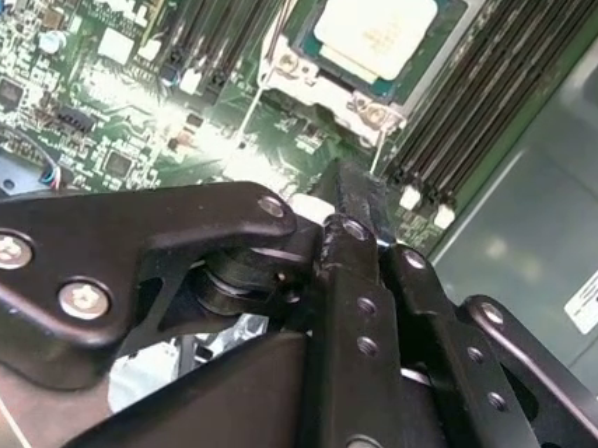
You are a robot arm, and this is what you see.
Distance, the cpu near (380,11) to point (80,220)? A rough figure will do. 19 centimeters
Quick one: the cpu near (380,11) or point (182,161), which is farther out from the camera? point (182,161)
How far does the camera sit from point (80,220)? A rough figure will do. 8 centimeters
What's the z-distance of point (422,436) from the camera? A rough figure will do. 8 centimeters
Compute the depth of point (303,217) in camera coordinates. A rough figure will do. 13 centimeters
